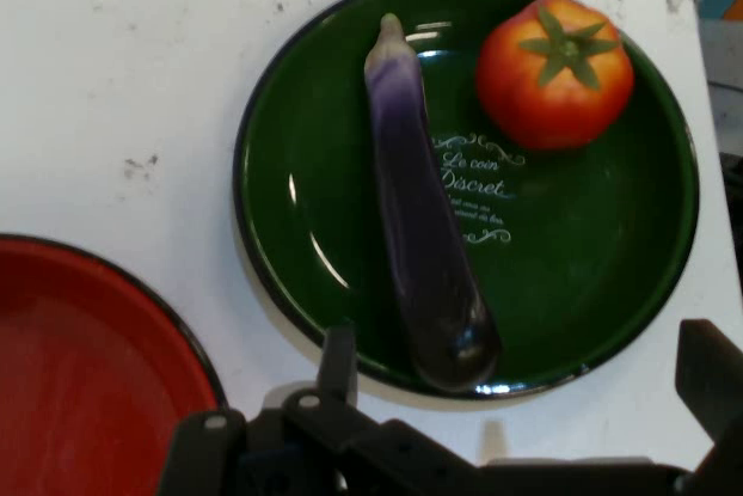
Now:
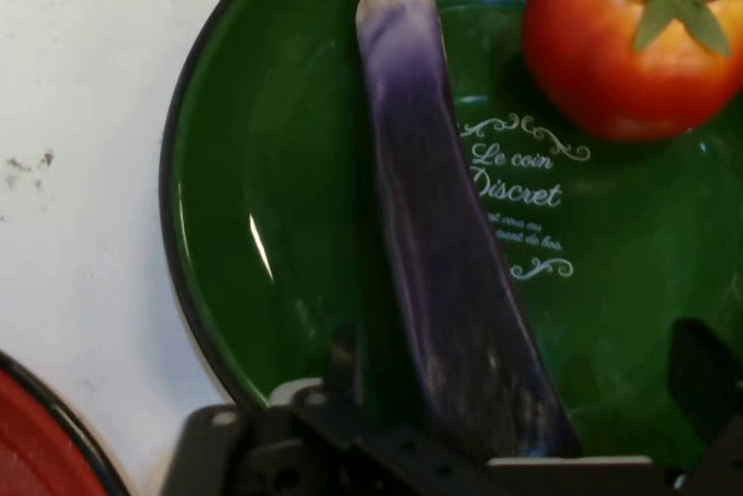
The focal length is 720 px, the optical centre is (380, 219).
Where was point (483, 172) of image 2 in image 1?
[450, 172]
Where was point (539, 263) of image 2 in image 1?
[487, 232]
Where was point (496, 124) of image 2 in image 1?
[460, 140]
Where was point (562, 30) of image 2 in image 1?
[496, 75]
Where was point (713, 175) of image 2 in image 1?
[609, 174]
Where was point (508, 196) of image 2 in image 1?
[467, 188]
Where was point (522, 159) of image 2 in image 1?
[478, 163]
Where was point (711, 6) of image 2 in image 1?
[589, 59]
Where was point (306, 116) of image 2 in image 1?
[329, 133]
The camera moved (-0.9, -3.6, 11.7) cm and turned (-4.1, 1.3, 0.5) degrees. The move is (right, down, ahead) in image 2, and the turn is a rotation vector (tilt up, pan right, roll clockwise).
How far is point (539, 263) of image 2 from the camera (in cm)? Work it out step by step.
Same point in image 1: (487, 232)
Lens distortion: small
Without the rotation = (487, 232) rotated by (4.1, -1.3, -0.5) degrees = (470, 180)
Shift in y = 180 - 263 = -83 px
Pixels from centre = 180 - 219 = -39 px
Depth = (focal length * move down - pixels from centre * move ahead) / shift = (720 * (-3.6) - (-39) * 11.7) / (-83) = (-2592 - (-456.3)) / (-83) = -2135.7 / (-83) = 25.7 cm
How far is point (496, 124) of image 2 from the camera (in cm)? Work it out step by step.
Same point in image 1: (460, 140)
Lens distortion: small
Without the rotation = (460, 140) rotated by (4.1, -1.3, -0.5) degrees = (443, 87)
Shift in x = 443 - 496 = -53 px
Pixels from centre = 443 - 380 = 63 px
Depth = (focal length * move right - pixels from centre * move ahead) / shift = (720 * (-0.9) - 63 * 11.7) / (-53) = (-648 - 737.1) / (-53) = -1385.1 / (-53) = 26.1 cm
